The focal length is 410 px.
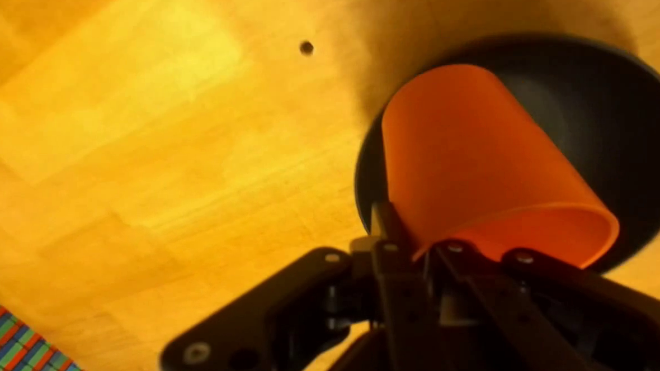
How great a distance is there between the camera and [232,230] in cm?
37.5

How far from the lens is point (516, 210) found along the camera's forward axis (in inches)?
5.11

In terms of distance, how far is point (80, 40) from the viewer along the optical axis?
0.962 feet

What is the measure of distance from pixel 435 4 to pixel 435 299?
186 mm

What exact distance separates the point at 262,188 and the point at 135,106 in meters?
0.116

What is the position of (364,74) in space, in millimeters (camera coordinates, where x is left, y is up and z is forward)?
(-23, 74, 273)

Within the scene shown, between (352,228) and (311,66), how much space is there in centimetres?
14.2

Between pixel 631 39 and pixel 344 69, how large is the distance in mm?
166

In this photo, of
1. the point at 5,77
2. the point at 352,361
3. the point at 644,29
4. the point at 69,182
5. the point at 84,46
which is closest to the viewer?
the point at 352,361

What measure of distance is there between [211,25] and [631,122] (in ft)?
0.842

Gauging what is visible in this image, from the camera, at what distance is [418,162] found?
6.40 inches

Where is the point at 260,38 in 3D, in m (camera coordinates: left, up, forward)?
(0.046, 0.097, 0.272)

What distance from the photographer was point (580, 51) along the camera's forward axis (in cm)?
21.2

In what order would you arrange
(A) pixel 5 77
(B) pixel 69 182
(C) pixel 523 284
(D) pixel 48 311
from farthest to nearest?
1. (D) pixel 48 311
2. (B) pixel 69 182
3. (A) pixel 5 77
4. (C) pixel 523 284

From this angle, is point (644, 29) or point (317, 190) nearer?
point (644, 29)

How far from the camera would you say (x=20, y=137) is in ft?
1.161

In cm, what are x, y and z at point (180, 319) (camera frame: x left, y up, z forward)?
(17.3, -15.6, 47.2)

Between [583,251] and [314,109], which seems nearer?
[583,251]

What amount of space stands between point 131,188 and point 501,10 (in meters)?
0.322

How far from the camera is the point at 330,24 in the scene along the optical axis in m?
0.259

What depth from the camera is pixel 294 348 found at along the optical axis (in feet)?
0.342

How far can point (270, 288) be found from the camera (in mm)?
105
